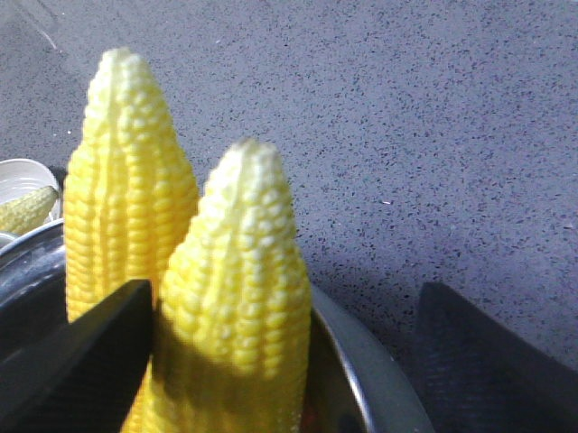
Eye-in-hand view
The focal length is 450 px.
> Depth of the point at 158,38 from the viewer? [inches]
18.7
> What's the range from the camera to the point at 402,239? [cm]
28.2
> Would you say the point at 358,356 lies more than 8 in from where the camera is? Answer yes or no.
no
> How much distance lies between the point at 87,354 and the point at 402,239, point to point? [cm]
23.0
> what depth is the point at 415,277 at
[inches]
10.6
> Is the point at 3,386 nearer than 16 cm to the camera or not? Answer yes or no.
yes
